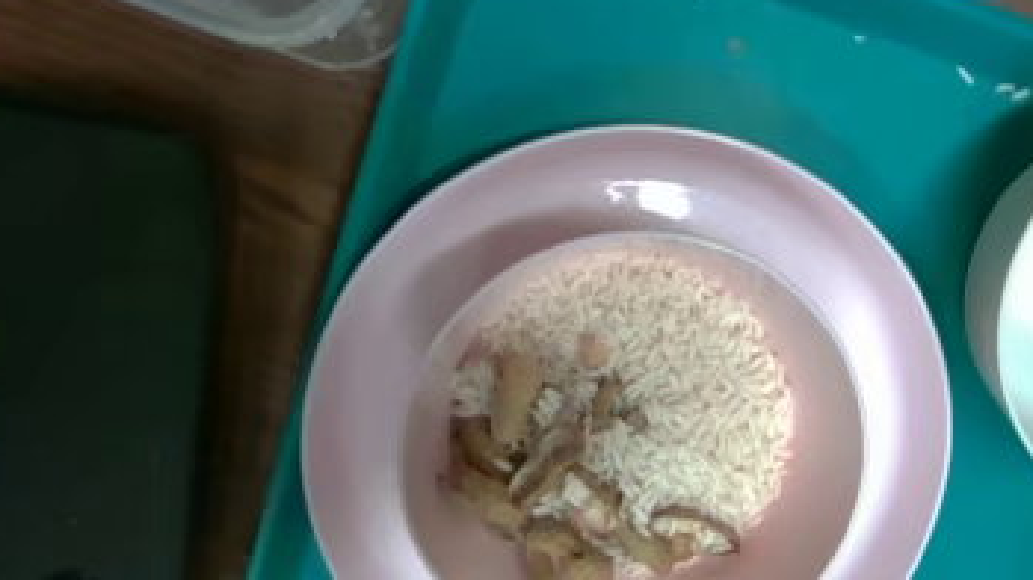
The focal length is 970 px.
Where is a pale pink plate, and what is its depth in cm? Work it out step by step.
Position in the image: (682, 181)
Endpoints: (306, 436), (948, 436)
Apparent size = 948 − 306 = 642 px
Physical size ≈ 18.5 cm
Depth = focal length × physical size ÷ apparent size = 970 × 18.5 ÷ 642 = 28.0 cm
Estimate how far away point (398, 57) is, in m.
0.257
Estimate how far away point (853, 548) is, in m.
0.293
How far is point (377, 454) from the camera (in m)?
0.274
